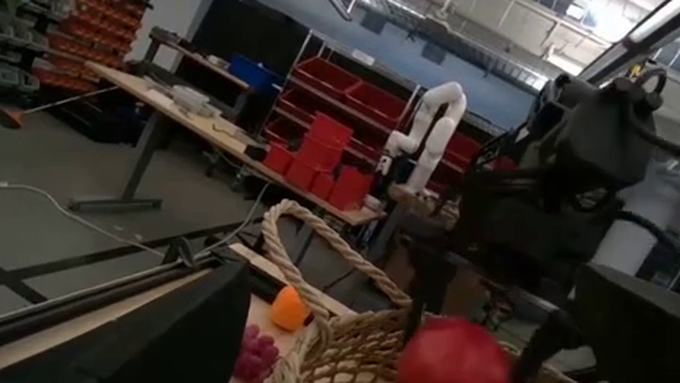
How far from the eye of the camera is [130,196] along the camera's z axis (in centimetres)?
342.1

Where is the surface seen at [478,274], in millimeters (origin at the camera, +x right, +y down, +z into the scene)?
(111, 66, 369)

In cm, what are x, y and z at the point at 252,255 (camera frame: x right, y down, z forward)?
(-18.4, 13.6, 101.9)

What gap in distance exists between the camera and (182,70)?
5.053 metres

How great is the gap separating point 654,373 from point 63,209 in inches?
131.48

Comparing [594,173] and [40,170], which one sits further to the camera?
[40,170]

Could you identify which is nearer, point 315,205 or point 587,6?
point 315,205

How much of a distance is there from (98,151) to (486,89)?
3.843 metres

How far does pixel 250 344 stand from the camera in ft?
2.020

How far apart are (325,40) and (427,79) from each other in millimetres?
1176

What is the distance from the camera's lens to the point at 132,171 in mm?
3439

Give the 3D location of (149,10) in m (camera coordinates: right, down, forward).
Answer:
(-2.066, -1.972, 5.392)

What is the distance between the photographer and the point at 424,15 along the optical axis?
15.884ft

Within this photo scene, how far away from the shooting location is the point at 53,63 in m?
4.554

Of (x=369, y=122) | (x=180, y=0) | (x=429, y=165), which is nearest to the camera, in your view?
(x=429, y=165)

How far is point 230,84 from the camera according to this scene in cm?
497.9

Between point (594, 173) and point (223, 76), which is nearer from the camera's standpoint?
point (594, 173)

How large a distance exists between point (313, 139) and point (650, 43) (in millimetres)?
1991

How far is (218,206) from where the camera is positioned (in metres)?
4.336

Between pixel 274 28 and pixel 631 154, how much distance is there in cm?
525.9

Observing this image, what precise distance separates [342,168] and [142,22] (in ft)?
13.023

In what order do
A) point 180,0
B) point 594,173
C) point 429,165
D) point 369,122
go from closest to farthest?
point 594,173 → point 429,165 → point 369,122 → point 180,0

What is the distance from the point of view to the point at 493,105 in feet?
16.679
